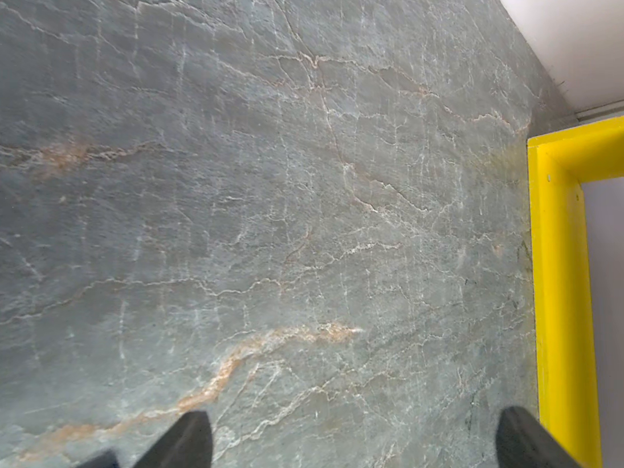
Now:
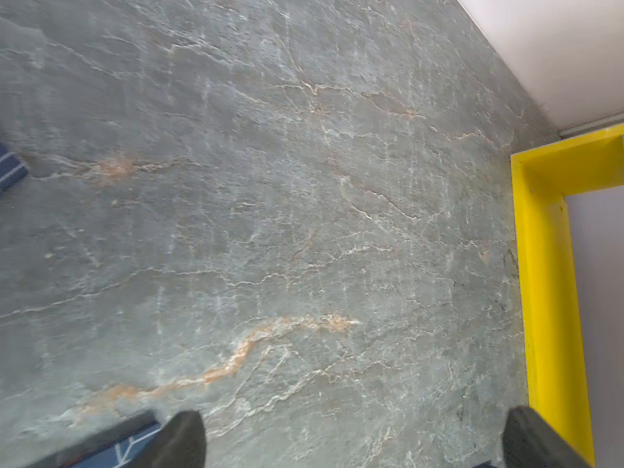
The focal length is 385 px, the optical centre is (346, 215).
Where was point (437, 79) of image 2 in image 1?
[453, 53]
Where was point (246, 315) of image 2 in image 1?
[230, 329]
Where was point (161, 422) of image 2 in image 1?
[124, 463]
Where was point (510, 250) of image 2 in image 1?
[524, 242]
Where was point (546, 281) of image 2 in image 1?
[560, 275]
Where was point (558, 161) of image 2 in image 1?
[579, 147]
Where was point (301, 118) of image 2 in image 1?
[298, 96]
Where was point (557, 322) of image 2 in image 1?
[570, 318]
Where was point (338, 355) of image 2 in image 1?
[337, 369]
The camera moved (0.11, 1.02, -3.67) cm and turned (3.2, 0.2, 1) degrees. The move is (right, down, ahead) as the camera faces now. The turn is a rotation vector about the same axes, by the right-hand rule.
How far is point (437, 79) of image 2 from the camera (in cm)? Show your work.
Match in image 1: (453, 53)
Lens distortion: small, but non-square pixels can throw off triangulation
Estimated depth ≈ 43.2 cm
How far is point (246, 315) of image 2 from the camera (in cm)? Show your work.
Match in image 1: (230, 329)
Lens distortion: small, but non-square pixels can throw off triangulation
Estimated depth ≈ 22.5 cm
